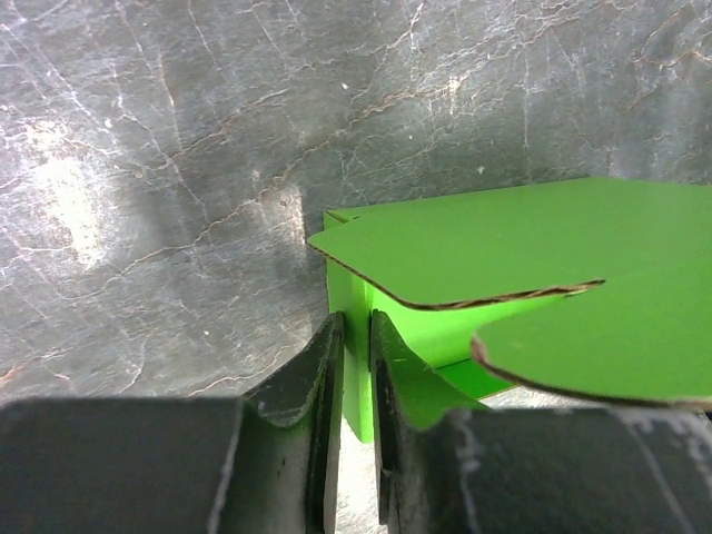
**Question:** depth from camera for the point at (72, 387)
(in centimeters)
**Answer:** Maybe 13.4 cm.

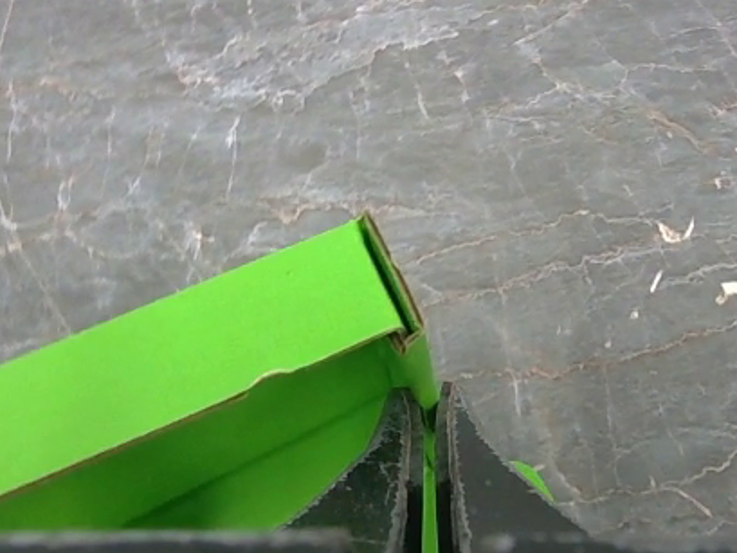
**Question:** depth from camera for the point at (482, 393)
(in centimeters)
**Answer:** Maybe 18.9 cm.

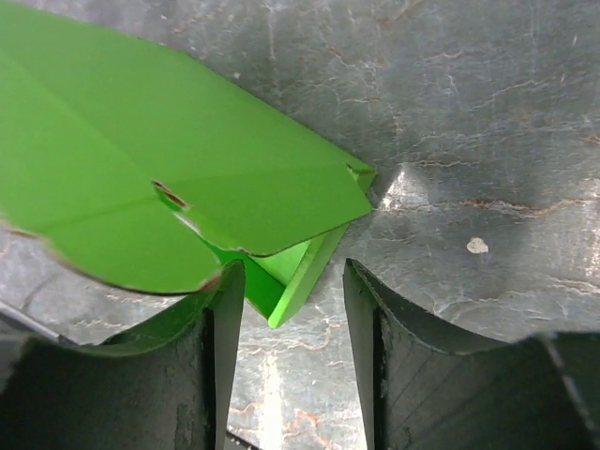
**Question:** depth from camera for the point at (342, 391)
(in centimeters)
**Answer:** Maybe 18.4 cm.

